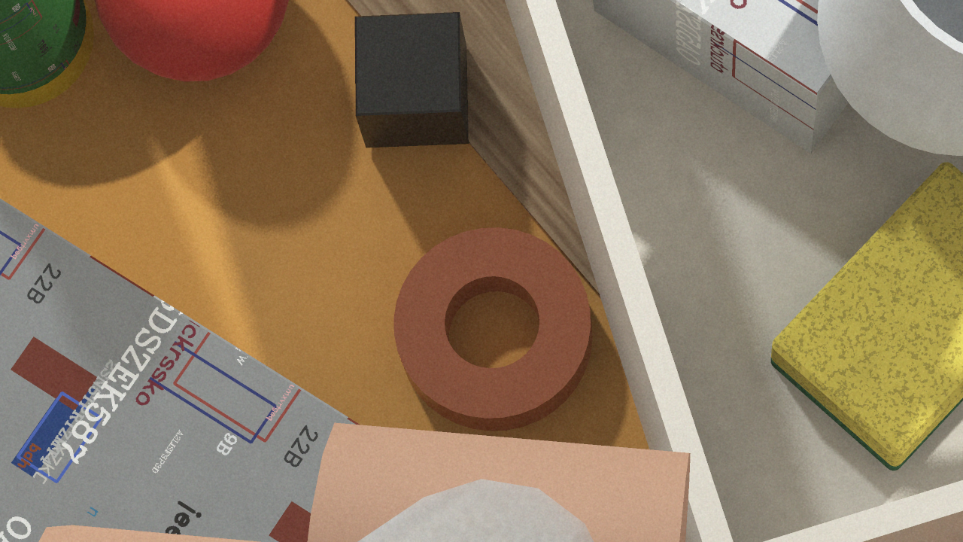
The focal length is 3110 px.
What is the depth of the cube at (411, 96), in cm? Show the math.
Physical span ≈ 4.7 cm
Edge pixels: (408, 14), (413, 145)
Span in the image = √((413 - 408)² + (145 - 14)²) = 131 px
Depth = focal length × physical span / span in the image = 3110 × 4.7 / 131 = 111.6 cm
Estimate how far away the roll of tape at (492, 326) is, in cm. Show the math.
Physical span ≈ 6.9 cm
Edge pixels: (472, 230), (514, 428)
Span in the image = √((514 - 472)² + (428 - 230)²) = 202 px
Depth = focal length × physical span / span in the image = 3110 × 6.9 / 202 = 106.2 cm
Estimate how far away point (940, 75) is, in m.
0.933
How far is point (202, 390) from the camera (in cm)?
100.5
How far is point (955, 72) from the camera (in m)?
0.925
